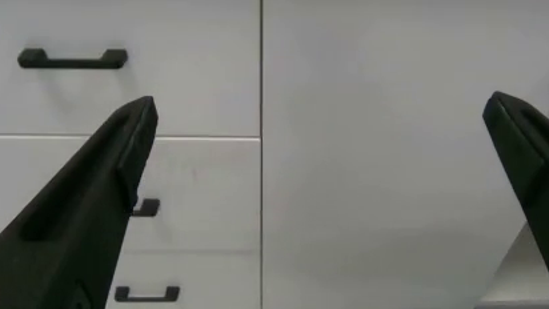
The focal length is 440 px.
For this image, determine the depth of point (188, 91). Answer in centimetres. 47.1 centimetres.
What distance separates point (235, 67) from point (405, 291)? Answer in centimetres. 50.9 centimetres.
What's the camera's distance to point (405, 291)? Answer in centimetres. 74.1 centimetres.
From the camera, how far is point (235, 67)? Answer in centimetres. 45.2 centimetres.
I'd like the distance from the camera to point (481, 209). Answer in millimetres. 605 millimetres.
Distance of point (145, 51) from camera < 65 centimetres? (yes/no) Yes.
